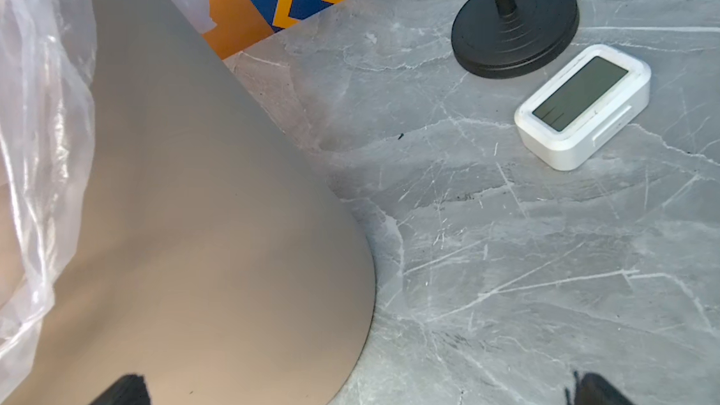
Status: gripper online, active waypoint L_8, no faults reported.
From the camera's point of view, is the white clock at (581, 103) or the object at (511, 32) farther away?
Answer: the object at (511, 32)
narrower than 10 cm, the white clock at (581, 103)? Answer yes or no.
Answer: yes
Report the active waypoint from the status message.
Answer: L_8
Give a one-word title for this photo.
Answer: Tabletop
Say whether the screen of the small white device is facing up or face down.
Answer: The screen is facing up.
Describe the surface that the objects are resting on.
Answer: Grey marble-patterned surface
